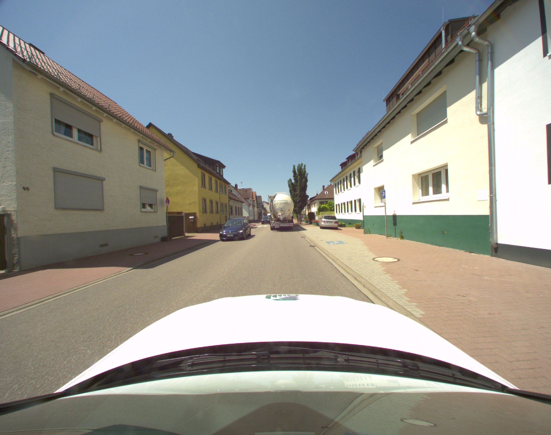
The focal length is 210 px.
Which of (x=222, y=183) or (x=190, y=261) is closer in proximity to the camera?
(x=190, y=261)

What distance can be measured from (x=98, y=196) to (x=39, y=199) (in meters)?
2.30

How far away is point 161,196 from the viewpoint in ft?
47.2

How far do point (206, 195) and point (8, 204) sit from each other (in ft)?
54.1

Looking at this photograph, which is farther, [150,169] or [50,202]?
[150,169]

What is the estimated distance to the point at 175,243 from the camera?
42.9 feet

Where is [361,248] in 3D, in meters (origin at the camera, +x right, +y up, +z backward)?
(3.45, -1.33, -8.66)

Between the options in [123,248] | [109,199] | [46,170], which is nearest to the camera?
[46,170]

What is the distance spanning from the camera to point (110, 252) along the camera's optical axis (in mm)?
9739

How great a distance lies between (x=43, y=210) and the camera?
7254 millimetres

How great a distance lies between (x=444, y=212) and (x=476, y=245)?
1618 millimetres

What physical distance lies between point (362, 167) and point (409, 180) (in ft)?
21.7

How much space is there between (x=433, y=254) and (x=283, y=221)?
14983mm

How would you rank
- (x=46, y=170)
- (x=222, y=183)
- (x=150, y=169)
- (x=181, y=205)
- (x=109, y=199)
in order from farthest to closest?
1. (x=222, y=183)
2. (x=181, y=205)
3. (x=150, y=169)
4. (x=109, y=199)
5. (x=46, y=170)

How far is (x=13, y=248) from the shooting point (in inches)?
258

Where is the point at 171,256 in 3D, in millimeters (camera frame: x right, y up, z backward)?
(-4755, -1753, -9124)

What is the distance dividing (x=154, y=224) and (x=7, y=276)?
7.71 metres

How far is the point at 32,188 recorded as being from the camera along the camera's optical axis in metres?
6.97

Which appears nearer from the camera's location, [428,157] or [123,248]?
[428,157]

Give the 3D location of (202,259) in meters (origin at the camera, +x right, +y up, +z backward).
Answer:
(-3.03, -1.66, -8.12)

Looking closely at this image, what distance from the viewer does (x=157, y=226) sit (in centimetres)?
1375

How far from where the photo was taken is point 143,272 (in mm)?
6437

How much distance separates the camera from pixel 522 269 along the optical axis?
15.0 ft
